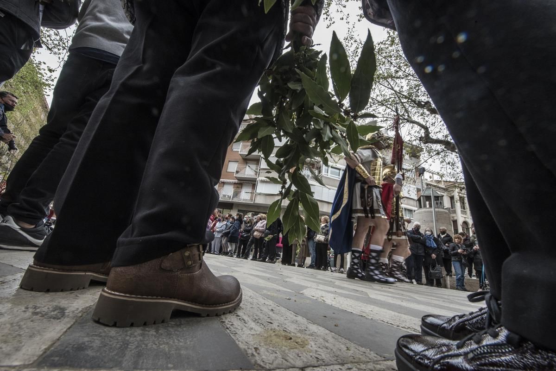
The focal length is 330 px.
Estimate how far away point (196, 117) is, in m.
0.68
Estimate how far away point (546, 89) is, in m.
0.52
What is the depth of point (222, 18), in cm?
72.6
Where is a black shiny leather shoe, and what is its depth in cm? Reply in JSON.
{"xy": [464, 320], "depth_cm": 70.2}
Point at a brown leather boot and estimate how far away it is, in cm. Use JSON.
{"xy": [165, 290], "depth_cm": 64.6}
